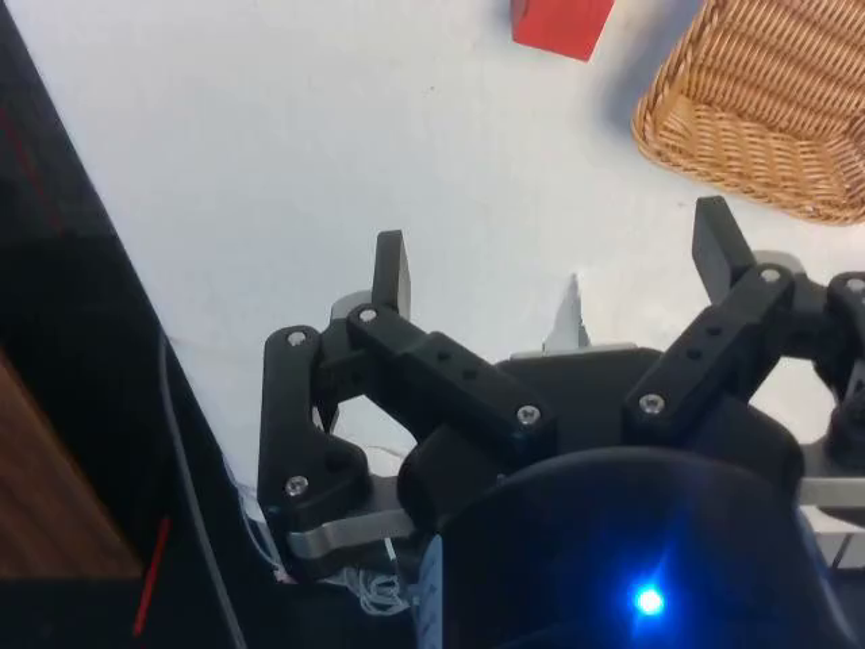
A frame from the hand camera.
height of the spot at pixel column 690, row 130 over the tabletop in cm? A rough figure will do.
4 cm
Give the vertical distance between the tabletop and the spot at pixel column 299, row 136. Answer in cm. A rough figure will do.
0 cm
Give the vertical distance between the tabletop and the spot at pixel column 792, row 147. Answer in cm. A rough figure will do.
2 cm
